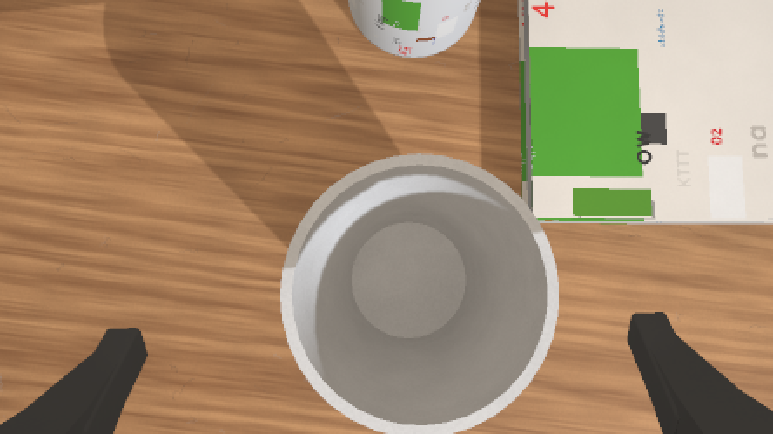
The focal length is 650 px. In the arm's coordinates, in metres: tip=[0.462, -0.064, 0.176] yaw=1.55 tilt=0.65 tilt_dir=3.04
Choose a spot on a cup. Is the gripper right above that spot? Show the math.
Cup: at (420, 295)
Spot straight below the gripper: (385, 301)
Gap right in the picture ≈ 0.014 m
Gap up in the picture ≈ 0.002 m
Picture right, in the arm's axes = (cos(yaw), sin(yaw)) = (cos(1.55), sin(1.55)) = (0.021, 1.000)
Picture up, in the arm's axes = (-sin(yaw), cos(yaw)) = (-1.000, 0.021)
Move = gap right · picture right + gap up · picture up = 0.014 · (0.021, 1.000) + 0.002 · (-1.000, 0.021) = (-0.002, 0.014) m
Goal = tip + move = (0.462, -0.064) + (-0.002, 0.014) = (0.460, -0.050) m
Length of the move = √((-0.002)² + 0.014²) = 0.014 m
Lined up (within 0.02 m)? 0.014 < 0.02, so yes
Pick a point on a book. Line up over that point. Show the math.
Book: at (744, 70)
Spot straight below the gripper: (385, 301)
Gap right in the picture ≈ 0.142 m
Gap up in the picture ≈ 0.085 m
Picture right, in the arm's axes = (cos(yaw), sin(yaw)) = (cos(1.55), sin(1.55)) = (0.021, 1.000)
Picture up, in the arm's axes = (-sin(yaw), cos(yaw)) = (-1.000, 0.021)
Move = gap right · picture right + gap up · picture up = 0.142 · (0.021, 1.000) + 0.085 · (-1.000, 0.021) = (-0.082, 0.144) m
Goal = tip + move = (0.462, -0.064) + (-0.082, 0.144) = (0.380, 0.080) m
Length of the move = √((-0.082)² + 0.144²) = 0.166 m
Lined up already (within 0.02 m)? 0.166 ≥ 0.02, so no
